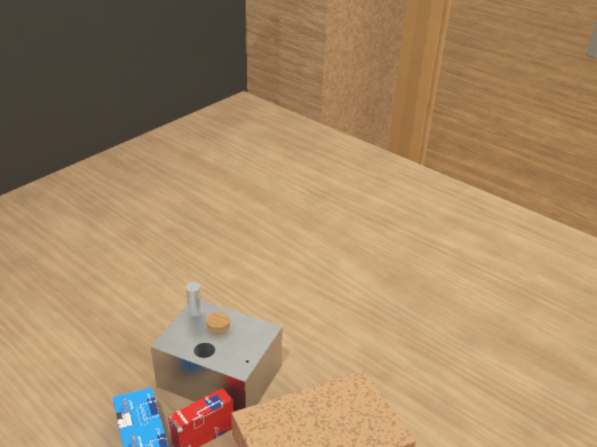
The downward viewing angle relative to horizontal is 35 degrees.
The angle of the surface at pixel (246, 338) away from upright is 90 degrees.
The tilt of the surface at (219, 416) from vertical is 0 degrees.
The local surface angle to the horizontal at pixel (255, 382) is 90 degrees.
